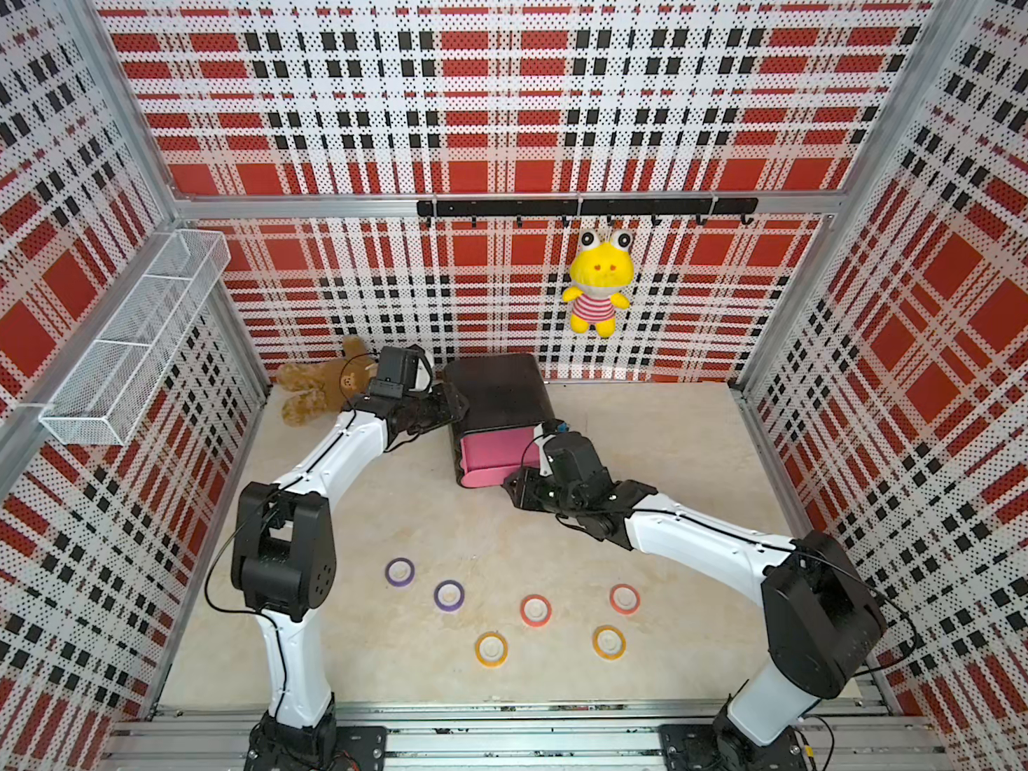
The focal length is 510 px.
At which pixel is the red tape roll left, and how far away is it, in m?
(536, 610), 0.892 m
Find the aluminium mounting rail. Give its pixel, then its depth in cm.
(617, 751), 76.2 cm
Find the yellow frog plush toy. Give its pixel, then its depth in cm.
(601, 268), 93.4 cm
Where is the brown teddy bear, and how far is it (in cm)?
(316, 390), 114.5 cm
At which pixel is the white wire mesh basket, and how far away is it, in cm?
(188, 264), 91.4 cm
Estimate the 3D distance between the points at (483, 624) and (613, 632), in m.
0.219
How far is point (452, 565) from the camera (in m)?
0.950
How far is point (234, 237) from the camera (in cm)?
98.2
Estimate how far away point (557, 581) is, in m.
0.929
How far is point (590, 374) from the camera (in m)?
1.279
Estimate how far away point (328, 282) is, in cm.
107.4
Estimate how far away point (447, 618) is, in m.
0.885
